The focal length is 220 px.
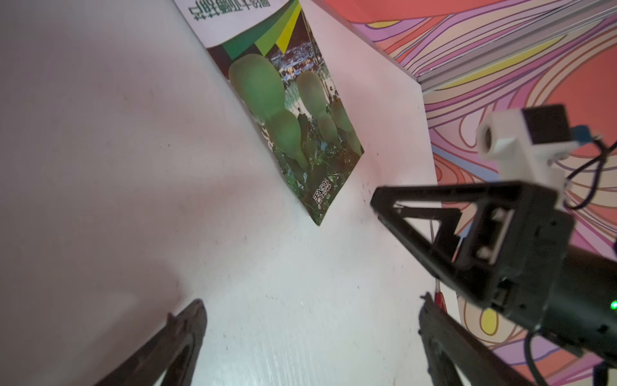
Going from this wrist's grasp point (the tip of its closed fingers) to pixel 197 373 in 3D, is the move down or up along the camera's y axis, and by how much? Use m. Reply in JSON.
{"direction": "down", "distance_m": 0.032}

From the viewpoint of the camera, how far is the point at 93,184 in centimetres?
8.6

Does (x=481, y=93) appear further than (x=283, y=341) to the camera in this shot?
Yes

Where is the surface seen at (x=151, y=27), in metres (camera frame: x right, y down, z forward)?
(-0.079, -0.076, 0.108)

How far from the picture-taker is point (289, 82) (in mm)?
168

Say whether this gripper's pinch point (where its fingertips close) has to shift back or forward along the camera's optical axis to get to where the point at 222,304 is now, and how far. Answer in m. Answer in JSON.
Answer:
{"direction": "forward", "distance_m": 0.020}

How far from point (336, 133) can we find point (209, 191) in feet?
0.433

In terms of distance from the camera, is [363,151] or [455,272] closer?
[455,272]

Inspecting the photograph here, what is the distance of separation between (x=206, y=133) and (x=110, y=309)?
8.5 cm

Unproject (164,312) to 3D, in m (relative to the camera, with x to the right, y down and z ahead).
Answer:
(-0.065, 0.052, 0.097)

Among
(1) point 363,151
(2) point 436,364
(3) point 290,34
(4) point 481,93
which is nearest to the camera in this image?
(2) point 436,364

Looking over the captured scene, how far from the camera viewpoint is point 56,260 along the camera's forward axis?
0.077m

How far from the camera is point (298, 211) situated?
0.541 feet

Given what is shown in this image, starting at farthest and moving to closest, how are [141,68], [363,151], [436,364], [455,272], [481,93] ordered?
[481,93]
[363,151]
[455,272]
[141,68]
[436,364]

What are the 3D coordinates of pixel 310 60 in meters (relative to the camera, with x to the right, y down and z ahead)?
(0.001, -0.108, 0.194)

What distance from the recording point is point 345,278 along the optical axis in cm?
19.6

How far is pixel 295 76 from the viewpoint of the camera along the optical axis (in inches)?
6.86

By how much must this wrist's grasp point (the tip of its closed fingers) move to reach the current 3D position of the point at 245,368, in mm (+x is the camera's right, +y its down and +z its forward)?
(-36, 43, 25)

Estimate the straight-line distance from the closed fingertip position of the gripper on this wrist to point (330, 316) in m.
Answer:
0.093

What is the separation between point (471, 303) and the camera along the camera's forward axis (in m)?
0.120

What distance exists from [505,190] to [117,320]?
19.8 centimetres

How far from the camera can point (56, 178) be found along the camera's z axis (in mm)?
79

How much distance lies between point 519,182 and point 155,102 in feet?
0.641

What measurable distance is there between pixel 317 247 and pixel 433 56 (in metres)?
0.472

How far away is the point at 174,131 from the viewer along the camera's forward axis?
10.9cm

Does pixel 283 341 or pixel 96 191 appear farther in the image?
pixel 283 341

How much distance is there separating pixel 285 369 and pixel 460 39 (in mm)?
543
